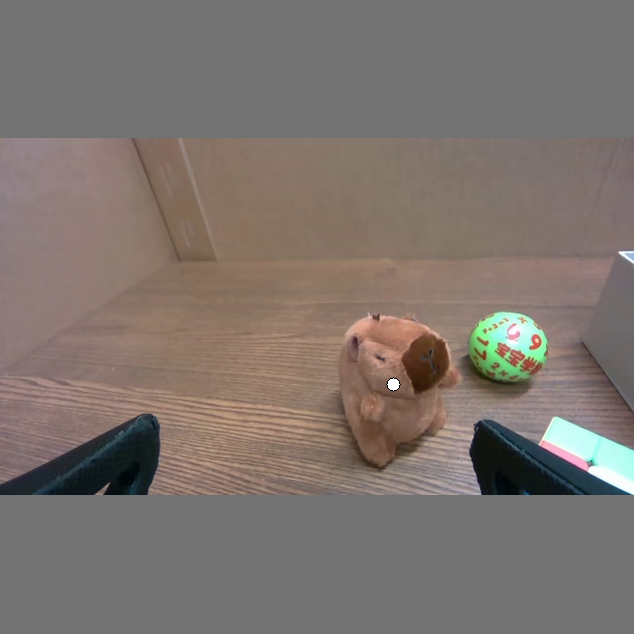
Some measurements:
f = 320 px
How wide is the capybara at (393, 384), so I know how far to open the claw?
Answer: ~3.5 inches
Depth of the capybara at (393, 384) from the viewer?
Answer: ~8.5 inches
